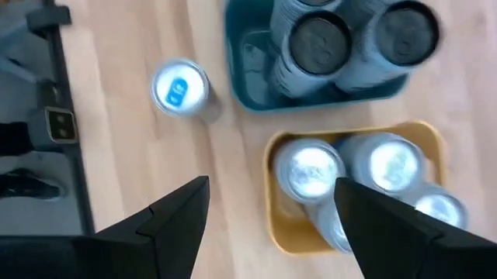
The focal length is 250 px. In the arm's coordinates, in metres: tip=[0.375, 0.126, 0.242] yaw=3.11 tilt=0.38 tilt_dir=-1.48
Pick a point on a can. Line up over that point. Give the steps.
Can: pixel (397, 39)
Spot straight below the gripper: (265, 161)
Error right in the picture: about 0.106 m
Error up in the picture: about 0.103 m
Picture right, in the arm's axes = (cos(yaw), sin(yaw)) = (cos(3.11), sin(3.11)) = (-1.000, 0.032)
Picture up, in the arm's axes = (-sin(yaw), cos(yaw)) = (-0.032, -1.000)
Move = error right * picture right + error up * picture up = 0.106 * (-1.000, 0.032) + 0.103 * (-0.032, -1.000) = (-0.109, -0.100) m
Target = tip + move = (0.375, 0.126) + (-0.109, -0.100) = (0.266, 0.026) m
Length of the move = sqrt((-0.109)^2 + (-0.100)^2) = 0.148 m
Lined up to begin with (within 0.02 m)? 0.148 >= 0.02, so no
